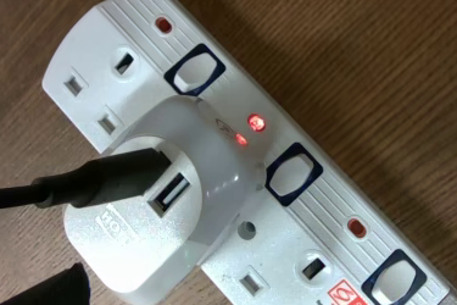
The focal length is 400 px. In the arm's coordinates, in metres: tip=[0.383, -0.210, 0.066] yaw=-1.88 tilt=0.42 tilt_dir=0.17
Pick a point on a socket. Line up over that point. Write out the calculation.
Socket: at (295, 208)
Where the gripper would land: (308, 232)
Error right in the picture: about -0.005 m
Error up in the picture: about 0.008 m
Picture right, in the arm's axes = (cos(yaw), sin(yaw)) = (cos(-1.88), sin(-1.88)) = (-0.304, -0.953)
Picture up, in the arm's axes = (-sin(yaw), cos(yaw)) = (0.953, -0.304)
Move = error right * picture right + error up * picture up = -0.005 * (-0.304, -0.953) + 0.008 * (0.953, -0.304) = (0.009, 0.002) m
Target = tip + move = (0.383, -0.210) + (0.009, 0.002) = (0.392, -0.208) m
Distance to move = sqrt(0.009^2 + 0.002^2) = 0.009 m
Lined up before moving (within 0.02 m)? 0.009 < 0.02, so yes
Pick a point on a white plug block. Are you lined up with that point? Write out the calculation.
White plug block: at (155, 226)
Where the gripper would land: (308, 232)
Error right in the picture: about -0.043 m
Error up in the picture: about 0.007 m
Picture right, in the arm's axes = (cos(yaw), sin(yaw)) = (cos(-1.88), sin(-1.88)) = (-0.304, -0.953)
Picture up, in the arm's axes = (-sin(yaw), cos(yaw)) = (0.953, -0.304)
Move = error right * picture right + error up * picture up = -0.043 * (-0.304, -0.953) + 0.007 * (0.953, -0.304) = (0.020, 0.039) m
Target = tip + move = (0.383, -0.210) + (0.020, 0.039) = (0.403, -0.171) m
Distance to move = sqrt(0.020^2 + 0.039^2) = 0.044 m
Lined up (within 0.02 m)? 0.044 >= 0.02, so no
